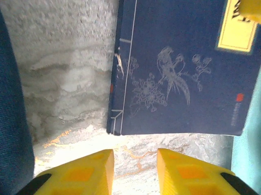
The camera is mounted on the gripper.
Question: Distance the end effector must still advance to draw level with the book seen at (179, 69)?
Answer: around 5.9 centimetres

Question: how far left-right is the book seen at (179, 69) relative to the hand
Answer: right: 3.6 centimetres

